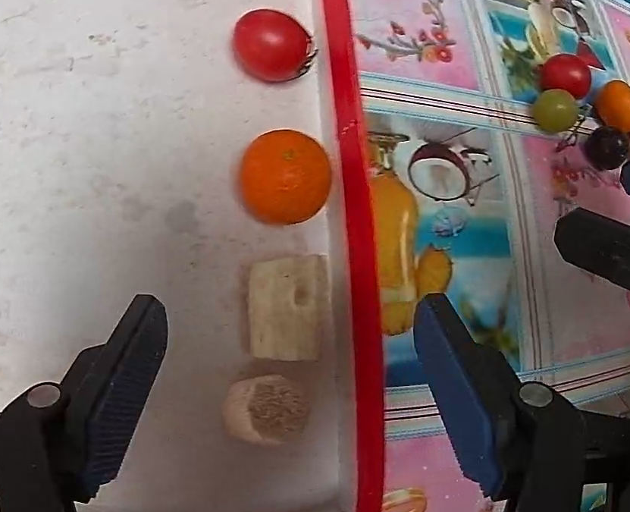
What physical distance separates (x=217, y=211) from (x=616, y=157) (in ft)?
0.747

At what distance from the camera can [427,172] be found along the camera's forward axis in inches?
8.41

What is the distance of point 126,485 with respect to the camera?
14.4 centimetres

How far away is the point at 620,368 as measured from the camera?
21.7 centimetres

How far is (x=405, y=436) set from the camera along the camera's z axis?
0.595ft

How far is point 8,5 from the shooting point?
164mm

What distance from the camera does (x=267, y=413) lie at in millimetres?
142

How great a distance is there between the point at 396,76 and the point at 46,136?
0.169 m

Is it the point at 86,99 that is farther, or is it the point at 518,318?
the point at 518,318

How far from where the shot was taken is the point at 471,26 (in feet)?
0.820

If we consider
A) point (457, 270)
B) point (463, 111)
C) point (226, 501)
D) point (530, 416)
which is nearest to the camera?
point (530, 416)

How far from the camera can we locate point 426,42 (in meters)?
0.236

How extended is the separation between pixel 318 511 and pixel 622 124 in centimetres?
27.5

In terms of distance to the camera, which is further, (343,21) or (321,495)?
(343,21)

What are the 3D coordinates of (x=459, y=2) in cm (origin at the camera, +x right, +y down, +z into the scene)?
(9.4, -15.6, 25.3)

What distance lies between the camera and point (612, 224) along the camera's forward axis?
0.124 metres

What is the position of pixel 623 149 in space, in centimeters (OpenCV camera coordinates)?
(18.6, -5.5, 23.0)

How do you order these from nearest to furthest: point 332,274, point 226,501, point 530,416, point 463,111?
point 530,416, point 226,501, point 332,274, point 463,111

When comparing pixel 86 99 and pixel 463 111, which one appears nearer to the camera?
pixel 86 99

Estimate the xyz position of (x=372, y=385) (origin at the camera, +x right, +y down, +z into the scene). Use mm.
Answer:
(20, 46, 160)

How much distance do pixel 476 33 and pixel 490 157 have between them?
87mm

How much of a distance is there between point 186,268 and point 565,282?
186mm

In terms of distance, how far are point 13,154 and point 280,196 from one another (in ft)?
0.359
